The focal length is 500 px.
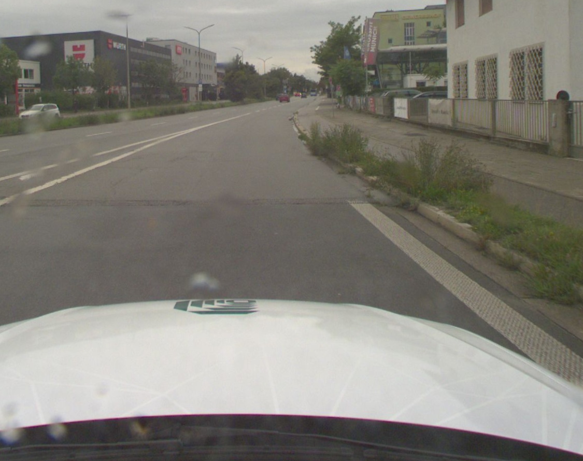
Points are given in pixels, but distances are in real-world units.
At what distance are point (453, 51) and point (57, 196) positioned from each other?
2223 cm

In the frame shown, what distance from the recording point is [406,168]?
7906mm

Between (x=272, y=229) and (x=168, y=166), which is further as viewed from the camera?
(x=168, y=166)

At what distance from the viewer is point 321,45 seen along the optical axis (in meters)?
69.1

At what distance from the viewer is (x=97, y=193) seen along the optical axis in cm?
832

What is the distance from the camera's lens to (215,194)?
333 inches

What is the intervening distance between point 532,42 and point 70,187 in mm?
13641

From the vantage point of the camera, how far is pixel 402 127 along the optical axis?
21336 millimetres

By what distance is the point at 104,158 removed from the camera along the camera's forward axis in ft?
43.9

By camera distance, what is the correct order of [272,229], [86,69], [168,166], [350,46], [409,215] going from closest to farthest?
[272,229], [409,215], [168,166], [86,69], [350,46]

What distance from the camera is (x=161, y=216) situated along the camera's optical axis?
22.0 feet

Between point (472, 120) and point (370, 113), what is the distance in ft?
55.1

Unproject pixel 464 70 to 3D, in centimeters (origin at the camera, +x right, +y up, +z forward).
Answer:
(762, 707, 2297)

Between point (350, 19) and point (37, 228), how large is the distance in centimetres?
6933

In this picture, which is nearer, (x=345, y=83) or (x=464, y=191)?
(x=464, y=191)

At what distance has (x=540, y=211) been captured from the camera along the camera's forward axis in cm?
637

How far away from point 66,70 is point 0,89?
14034 mm

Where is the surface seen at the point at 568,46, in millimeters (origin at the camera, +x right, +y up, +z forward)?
(6804, 4542, 13069)

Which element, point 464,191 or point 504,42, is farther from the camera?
point 504,42

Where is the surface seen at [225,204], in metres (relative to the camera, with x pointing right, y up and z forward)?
(-1.01, 0.39, 7.66)

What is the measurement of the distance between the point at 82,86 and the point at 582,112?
62.8 meters

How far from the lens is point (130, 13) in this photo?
36.5 m

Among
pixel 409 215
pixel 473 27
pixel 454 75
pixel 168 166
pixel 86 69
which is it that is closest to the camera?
pixel 409 215
